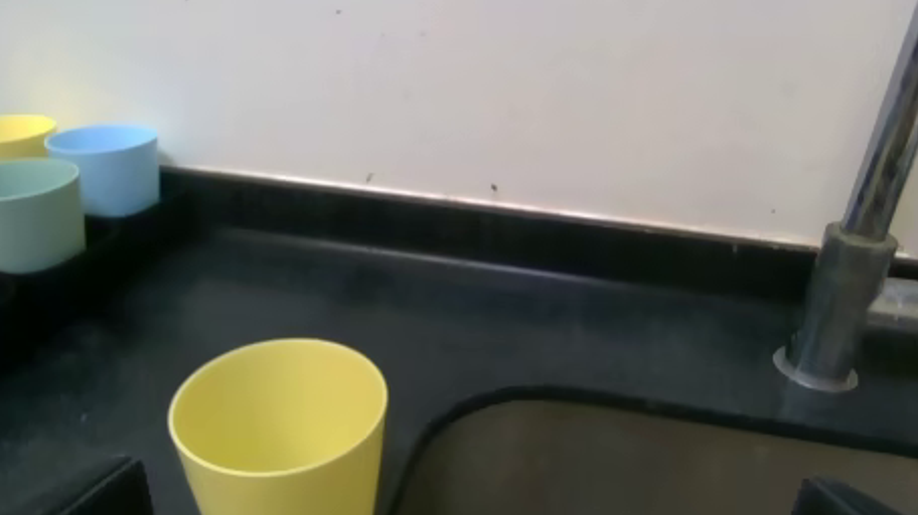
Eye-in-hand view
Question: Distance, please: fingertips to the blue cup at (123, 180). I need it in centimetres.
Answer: 45.0cm.

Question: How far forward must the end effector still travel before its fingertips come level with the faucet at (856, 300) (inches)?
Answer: Close to 9.2in.

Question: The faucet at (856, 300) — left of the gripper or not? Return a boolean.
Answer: False

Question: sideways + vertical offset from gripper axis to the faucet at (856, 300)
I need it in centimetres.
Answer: Move the gripper 19.9cm right and 10.4cm down.

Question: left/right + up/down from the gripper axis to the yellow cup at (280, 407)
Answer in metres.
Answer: It's 0.082m left and 0.100m down.

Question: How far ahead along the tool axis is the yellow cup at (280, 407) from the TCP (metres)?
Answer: 0.136m forward.

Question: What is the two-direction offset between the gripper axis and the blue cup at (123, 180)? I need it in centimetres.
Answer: Move the gripper 25.5cm left and 8.6cm down.

